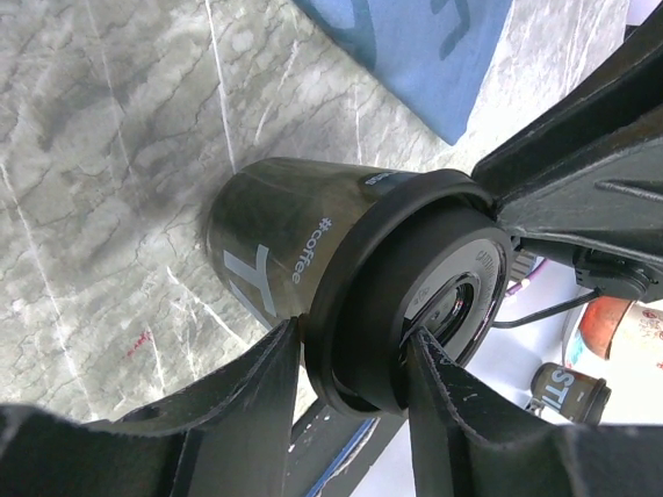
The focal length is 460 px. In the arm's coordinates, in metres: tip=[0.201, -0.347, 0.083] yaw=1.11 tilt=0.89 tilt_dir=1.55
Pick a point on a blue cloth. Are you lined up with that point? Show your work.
Blue cloth: pixel (426, 45)
Going straight down, the gripper lands at: (216, 251)
Error right in the image: about 0.133 m
Error up in the image: about 0.075 m
Image right, in the arm's axes = (cos(yaw), sin(yaw)) = (cos(1.11), sin(1.11)) = (0.445, 0.896)
Image up, in the arm's axes = (-sin(yaw), cos(yaw)) = (-0.896, 0.445)
Move = error right * image right + error up * image up = 0.133 * (0.445, 0.896) + 0.075 * (-0.896, 0.445) = (-0.008, 0.153) m
Goal = tip + move = (0.201, -0.347) + (-0.008, 0.153) = (0.193, -0.194) m
Distance to move = sqrt((-0.008)^2 + 0.153^2) = 0.153 m
Lined up (within 0.02 m)? 0.153 >= 0.02, so no
